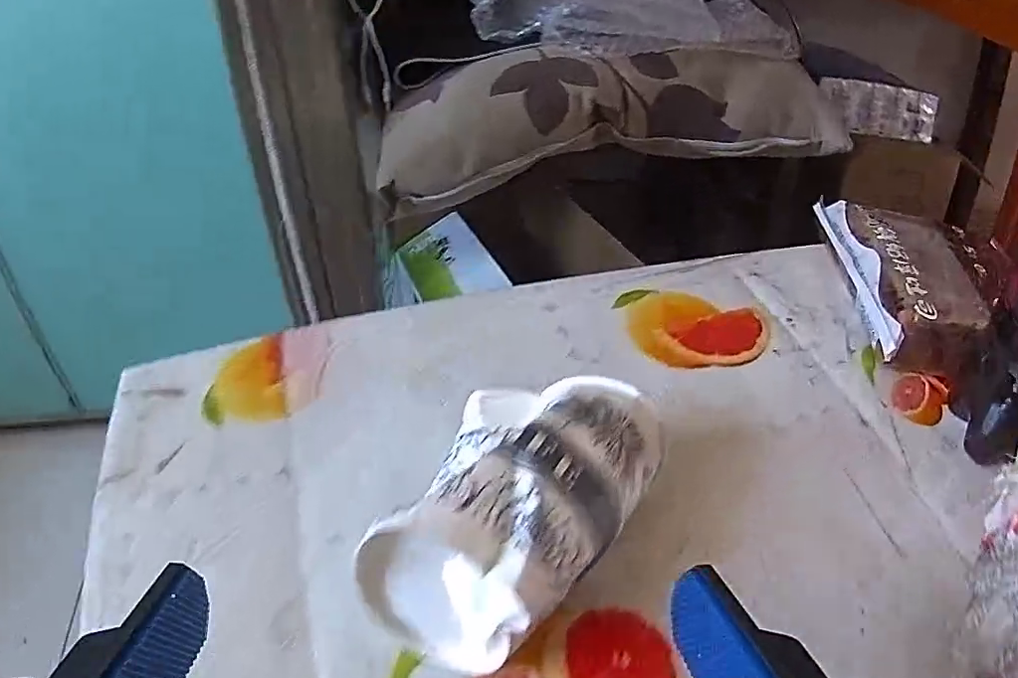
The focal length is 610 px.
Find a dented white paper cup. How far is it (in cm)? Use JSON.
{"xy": [541, 480], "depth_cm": 14.9}
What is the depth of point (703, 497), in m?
0.19
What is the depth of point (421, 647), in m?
0.16
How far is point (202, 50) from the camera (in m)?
0.50
